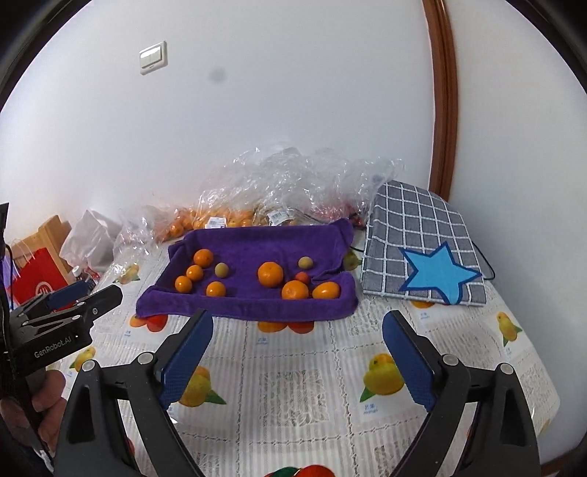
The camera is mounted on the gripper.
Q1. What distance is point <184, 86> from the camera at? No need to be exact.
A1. 43 centimetres

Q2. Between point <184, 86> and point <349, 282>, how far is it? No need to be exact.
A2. 63 centimetres

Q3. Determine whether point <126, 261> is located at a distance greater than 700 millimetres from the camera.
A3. nope

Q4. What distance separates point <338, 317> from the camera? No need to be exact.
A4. 32 centimetres

